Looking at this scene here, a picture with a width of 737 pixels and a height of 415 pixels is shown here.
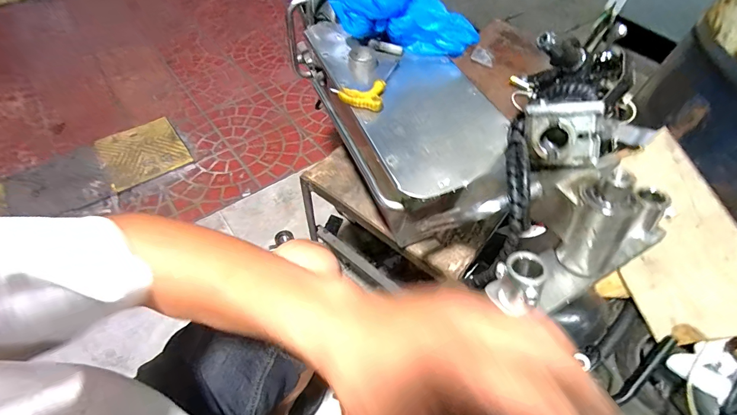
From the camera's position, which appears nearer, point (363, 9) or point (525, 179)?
point (525, 179)

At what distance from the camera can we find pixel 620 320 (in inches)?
33.61

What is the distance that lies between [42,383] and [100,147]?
4.090 feet

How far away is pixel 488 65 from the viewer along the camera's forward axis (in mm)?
927

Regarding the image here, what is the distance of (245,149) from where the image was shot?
1221 millimetres

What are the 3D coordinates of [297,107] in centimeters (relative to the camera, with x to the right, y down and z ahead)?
(-28.3, -39.6, 139.2)

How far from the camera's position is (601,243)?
1.033 ft

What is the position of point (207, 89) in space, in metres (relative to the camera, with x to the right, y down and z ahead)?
(-0.644, -0.471, 1.405)

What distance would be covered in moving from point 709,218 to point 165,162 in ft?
4.825

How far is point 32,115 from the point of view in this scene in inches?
53.82

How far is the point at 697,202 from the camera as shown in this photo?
76.6 centimetres

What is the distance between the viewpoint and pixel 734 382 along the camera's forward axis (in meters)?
0.668

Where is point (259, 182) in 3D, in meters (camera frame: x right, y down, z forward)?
(-0.350, -0.079, 1.131)

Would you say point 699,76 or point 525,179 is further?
point 699,76

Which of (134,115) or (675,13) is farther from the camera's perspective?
(134,115)

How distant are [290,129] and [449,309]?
118.9 cm

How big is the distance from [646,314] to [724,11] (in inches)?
26.00

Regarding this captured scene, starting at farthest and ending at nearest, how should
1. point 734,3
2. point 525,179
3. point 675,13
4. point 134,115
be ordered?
point 134,115 > point 675,13 > point 734,3 > point 525,179

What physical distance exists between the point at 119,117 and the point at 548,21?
192.9 centimetres

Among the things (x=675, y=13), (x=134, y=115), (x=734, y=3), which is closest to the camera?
(x=734, y=3)

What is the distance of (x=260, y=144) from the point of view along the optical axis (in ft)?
4.089

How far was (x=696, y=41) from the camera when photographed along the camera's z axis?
0.777 m
